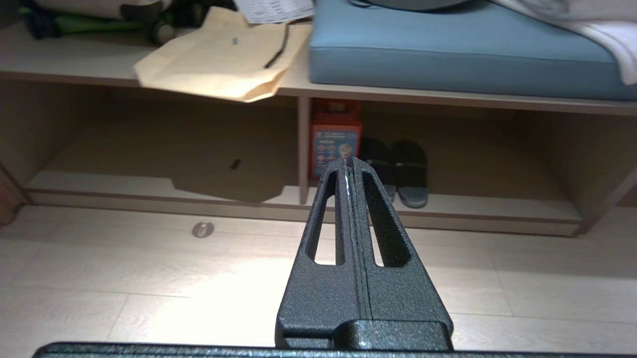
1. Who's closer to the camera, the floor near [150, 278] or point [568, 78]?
point [568, 78]
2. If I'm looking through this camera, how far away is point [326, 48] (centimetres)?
Approximately 62.7 centimeters.
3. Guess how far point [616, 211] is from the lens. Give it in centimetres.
101.8 centimeters, roughly.
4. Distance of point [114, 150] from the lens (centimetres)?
About 102.2 centimeters from the camera.
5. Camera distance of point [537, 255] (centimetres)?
Somewhere near 89.6 centimeters.
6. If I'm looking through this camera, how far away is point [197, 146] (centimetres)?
That's 105.4 centimeters.
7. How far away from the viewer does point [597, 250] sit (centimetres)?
The camera is 91.3 centimeters from point [597, 250].
